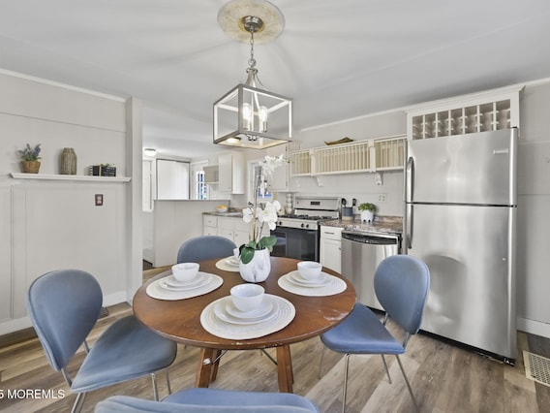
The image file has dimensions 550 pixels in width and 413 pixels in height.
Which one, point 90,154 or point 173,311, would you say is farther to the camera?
point 90,154

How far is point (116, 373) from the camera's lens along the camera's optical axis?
1160 mm

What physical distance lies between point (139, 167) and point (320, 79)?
220 cm

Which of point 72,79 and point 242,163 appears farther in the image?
point 242,163

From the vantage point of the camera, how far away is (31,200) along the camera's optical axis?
2.49 meters

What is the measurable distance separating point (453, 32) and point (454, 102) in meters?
0.88

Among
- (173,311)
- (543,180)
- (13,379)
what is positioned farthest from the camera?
(543,180)

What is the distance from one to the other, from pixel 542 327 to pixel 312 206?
2753 millimetres

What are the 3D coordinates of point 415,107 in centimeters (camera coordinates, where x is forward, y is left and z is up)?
(263, -142, 100)

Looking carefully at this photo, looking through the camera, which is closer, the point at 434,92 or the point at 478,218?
the point at 478,218

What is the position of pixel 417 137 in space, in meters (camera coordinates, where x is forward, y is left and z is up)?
(2.78, -1.52, 0.74)

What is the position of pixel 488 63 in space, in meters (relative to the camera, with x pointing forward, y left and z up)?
(2.07, -1.70, 1.13)

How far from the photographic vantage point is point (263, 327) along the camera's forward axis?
0.98m

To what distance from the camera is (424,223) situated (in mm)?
2305

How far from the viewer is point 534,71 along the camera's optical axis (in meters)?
2.20

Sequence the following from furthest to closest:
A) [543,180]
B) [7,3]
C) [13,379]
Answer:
1. [543,180]
2. [13,379]
3. [7,3]

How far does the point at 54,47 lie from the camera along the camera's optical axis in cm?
195

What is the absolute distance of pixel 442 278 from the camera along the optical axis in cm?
220

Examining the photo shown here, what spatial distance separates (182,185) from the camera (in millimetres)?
7394

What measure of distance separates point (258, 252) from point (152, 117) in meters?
3.19

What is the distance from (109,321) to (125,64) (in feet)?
7.80

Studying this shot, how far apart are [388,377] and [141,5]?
277 centimetres

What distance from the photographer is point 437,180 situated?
224 centimetres
